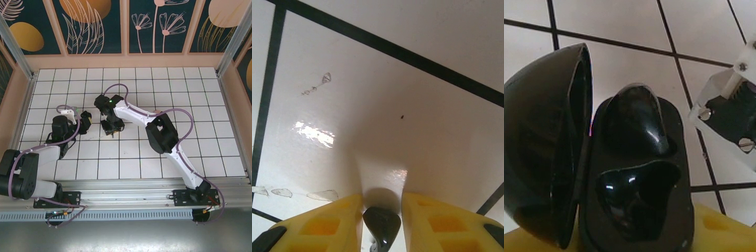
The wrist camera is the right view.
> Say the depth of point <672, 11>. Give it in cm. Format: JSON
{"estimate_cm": 31.9}
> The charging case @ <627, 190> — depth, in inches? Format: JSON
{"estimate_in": 2.9}
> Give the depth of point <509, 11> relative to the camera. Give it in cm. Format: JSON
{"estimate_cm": 22.2}
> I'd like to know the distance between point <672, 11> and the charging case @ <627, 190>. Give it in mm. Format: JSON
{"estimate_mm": 269}
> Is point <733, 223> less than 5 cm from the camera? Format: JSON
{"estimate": false}
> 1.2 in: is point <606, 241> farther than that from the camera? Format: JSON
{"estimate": true}
